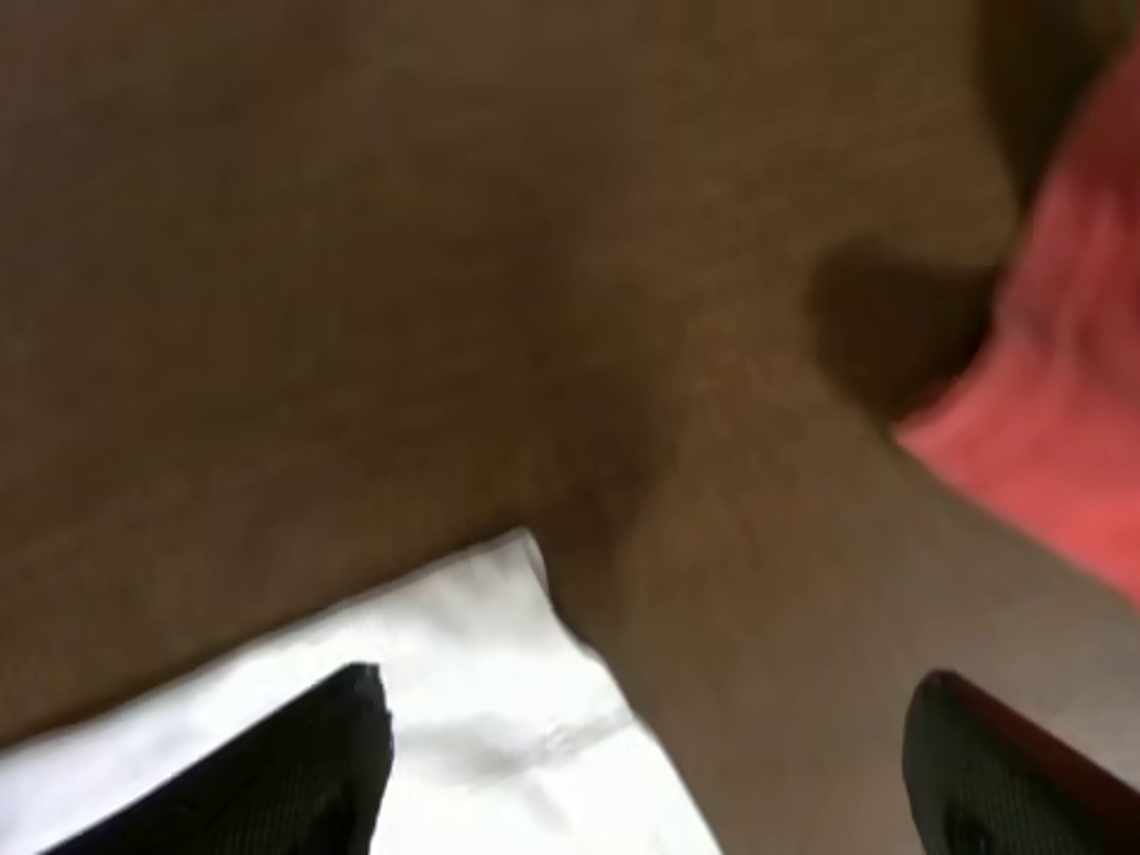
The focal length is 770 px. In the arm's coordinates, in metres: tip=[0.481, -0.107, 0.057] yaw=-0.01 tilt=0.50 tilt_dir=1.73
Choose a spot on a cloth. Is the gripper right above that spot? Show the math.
Cloth: at (535, 773)
Spot straight below the gripper: (674, 614)
Offset right in the picture: about -0.030 m
Offset up in the picture: about -0.033 m
Picture right, in the arm's axes = (cos(yaw), sin(yaw)) = (cos(-0.01), sin(-0.01)) = (1.000, -0.010)
Picture up, in the arm's axes = (-sin(yaw), cos(yaw)) = (0.010, 1.000)
Move = offset right * picture right + offset up * picture up = -0.030 * (1.000, -0.010) + (-0.033) * (0.010, 1.000) = (-0.030, -0.033) m
New position = tip + move = (0.481, -0.107) + (-0.030, -0.033) = (0.451, -0.140) m
Distance to move = sqrt((-0.030)^2 + (-0.033)^2) = 0.045 m
Lined up (within 0.02 m)? 0.045 >= 0.02, so no
